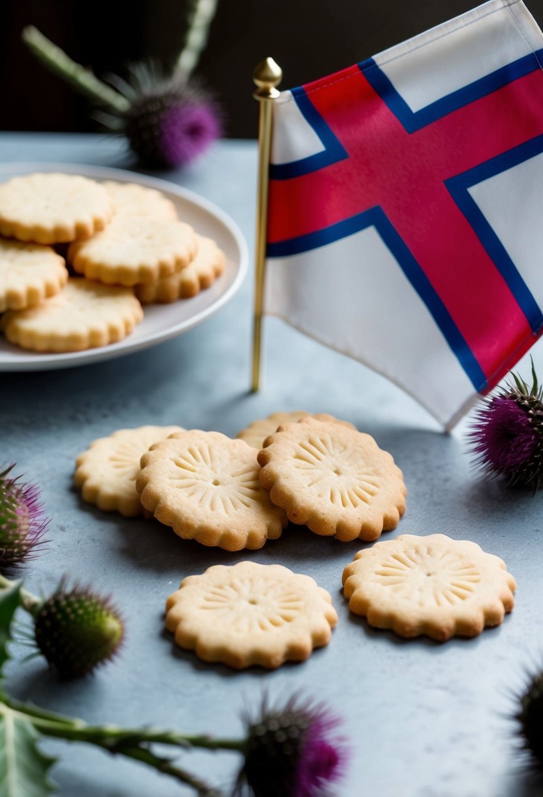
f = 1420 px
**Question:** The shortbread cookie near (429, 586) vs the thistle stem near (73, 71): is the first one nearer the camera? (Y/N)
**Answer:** Y

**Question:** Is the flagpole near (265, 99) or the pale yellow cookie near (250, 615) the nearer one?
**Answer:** Looks like the pale yellow cookie.

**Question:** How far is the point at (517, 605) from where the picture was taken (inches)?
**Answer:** That's 21.3 in.

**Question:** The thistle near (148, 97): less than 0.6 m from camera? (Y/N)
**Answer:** N

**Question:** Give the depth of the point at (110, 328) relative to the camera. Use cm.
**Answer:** It's roughly 64.0 cm from the lens.

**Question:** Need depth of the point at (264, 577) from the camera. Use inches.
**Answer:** Maybe 21.0 in.

